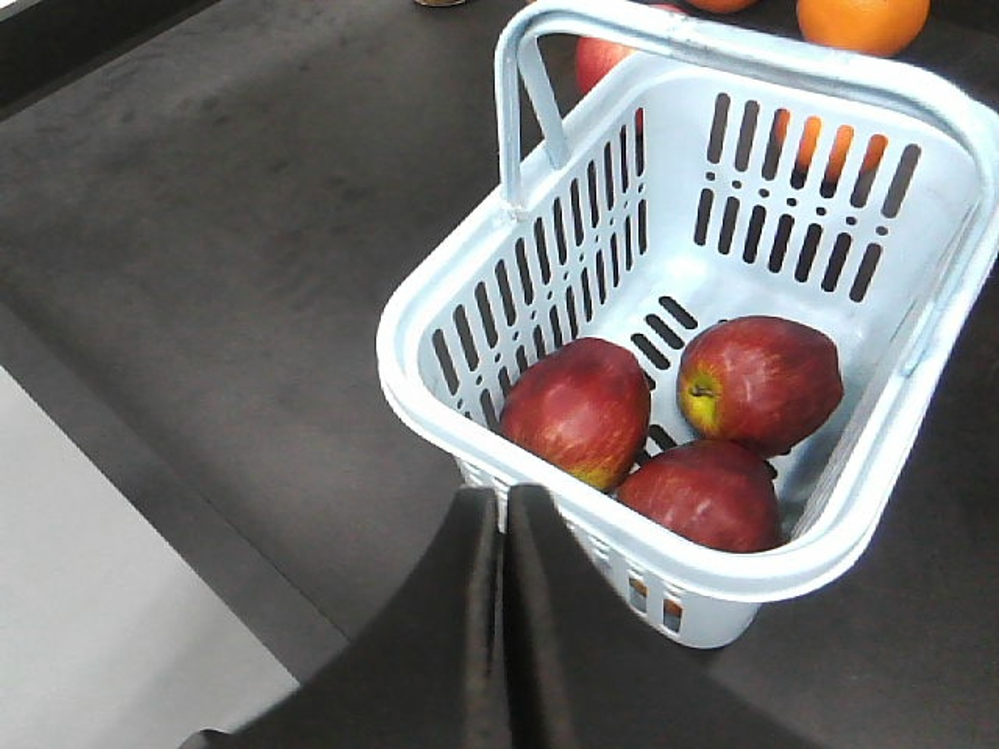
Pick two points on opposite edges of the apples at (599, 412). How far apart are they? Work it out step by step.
Physical size ≈ 6.7 cm
Opposite edges: (526, 371), (645, 438)
Size in pixels = √((645 - 526)² + (438 - 371)²) = 137 px
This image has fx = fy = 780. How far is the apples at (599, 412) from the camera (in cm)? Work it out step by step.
Depth = focal length · physical size / size in pixels = 780 · 6.7 / 137 = 38.1 cm
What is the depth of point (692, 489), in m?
0.343
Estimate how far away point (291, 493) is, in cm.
43.9
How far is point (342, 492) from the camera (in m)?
0.438
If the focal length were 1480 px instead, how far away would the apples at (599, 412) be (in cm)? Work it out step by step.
Depth = focal length · physical size / size in pixels = 1480 · 6.7 / 137 = 72.4 cm
